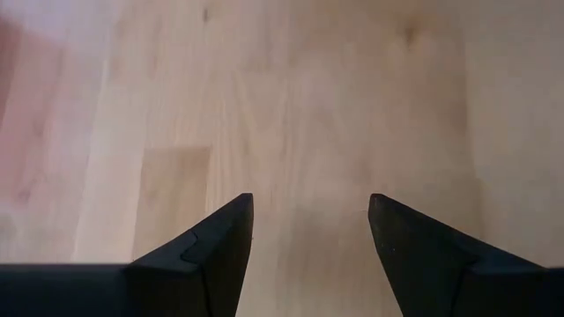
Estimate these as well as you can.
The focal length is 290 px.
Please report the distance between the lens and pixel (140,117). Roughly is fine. 8 inches.
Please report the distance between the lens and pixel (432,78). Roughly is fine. 6 inches.
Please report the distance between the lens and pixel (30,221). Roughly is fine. 8 inches.
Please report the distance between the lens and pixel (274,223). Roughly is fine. 6 inches.
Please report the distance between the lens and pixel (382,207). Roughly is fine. 4 inches.
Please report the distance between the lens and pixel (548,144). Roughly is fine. 5 inches.
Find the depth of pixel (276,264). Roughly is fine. 6 inches.
